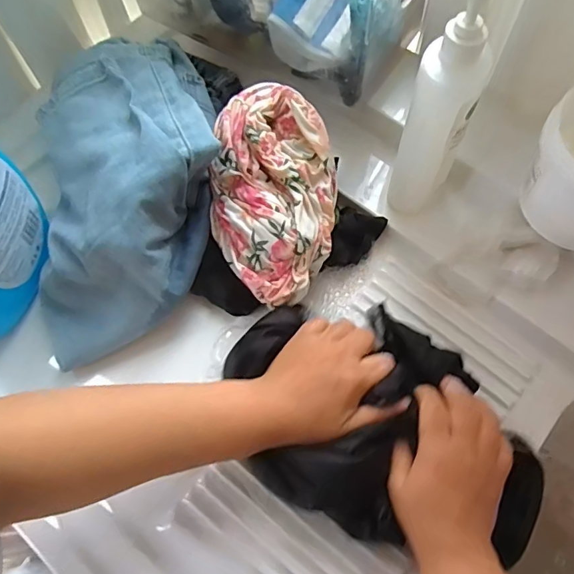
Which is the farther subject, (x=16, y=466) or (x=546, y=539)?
(x=546, y=539)

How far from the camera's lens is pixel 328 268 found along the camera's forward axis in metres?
0.495

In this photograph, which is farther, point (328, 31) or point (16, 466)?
point (328, 31)

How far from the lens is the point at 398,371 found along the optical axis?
15.23 inches

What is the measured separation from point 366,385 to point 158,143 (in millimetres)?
270

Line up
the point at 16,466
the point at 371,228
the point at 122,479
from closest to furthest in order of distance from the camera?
the point at 16,466 → the point at 122,479 → the point at 371,228

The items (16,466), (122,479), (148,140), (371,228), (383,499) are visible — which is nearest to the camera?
(16,466)

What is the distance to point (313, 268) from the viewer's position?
458mm

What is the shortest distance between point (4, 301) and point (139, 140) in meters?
0.204

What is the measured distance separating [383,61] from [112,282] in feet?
1.162

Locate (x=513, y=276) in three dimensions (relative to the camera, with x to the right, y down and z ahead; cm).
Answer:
(21.9, -0.9, 45.0)

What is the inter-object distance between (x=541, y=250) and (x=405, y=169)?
156 millimetres

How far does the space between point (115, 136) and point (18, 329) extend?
0.214 meters

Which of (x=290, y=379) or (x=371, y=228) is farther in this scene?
(x=371, y=228)

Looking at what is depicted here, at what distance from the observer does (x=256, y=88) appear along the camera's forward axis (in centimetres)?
46.5

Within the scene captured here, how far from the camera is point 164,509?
41.1 cm

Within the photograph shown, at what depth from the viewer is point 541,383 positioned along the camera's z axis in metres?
0.448

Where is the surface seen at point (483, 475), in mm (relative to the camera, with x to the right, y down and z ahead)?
(149, 143, 350)

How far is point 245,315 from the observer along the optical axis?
483 mm

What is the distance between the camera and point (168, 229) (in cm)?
43.7

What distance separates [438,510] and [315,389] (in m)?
0.125

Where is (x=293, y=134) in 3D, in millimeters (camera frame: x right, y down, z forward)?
(8, -145, 468)

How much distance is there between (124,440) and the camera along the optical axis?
33.0cm
